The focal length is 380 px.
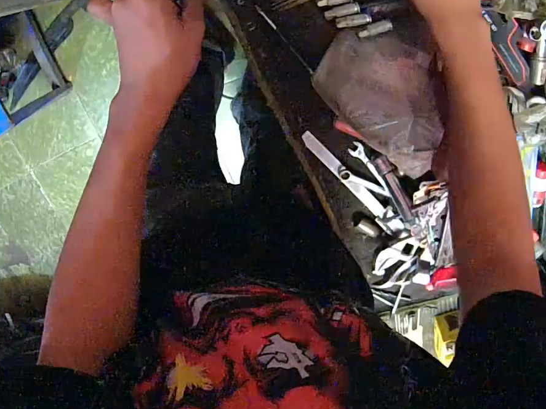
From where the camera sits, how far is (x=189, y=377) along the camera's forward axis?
0.809 ft

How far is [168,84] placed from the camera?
0.284 meters

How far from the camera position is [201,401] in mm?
224

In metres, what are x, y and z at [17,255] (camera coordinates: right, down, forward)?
(-1.249, 0.231, 1.539)

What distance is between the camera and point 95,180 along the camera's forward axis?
28.7 cm

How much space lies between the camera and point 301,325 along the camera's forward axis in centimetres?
28.8

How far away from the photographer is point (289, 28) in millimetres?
391

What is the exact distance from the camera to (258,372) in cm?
24.0

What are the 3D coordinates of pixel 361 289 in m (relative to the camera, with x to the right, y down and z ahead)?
(0.106, 0.102, 0.439)

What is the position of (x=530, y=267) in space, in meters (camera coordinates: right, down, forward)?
(0.224, 0.052, 0.273)

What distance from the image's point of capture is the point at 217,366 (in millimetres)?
268

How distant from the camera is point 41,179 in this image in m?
1.344
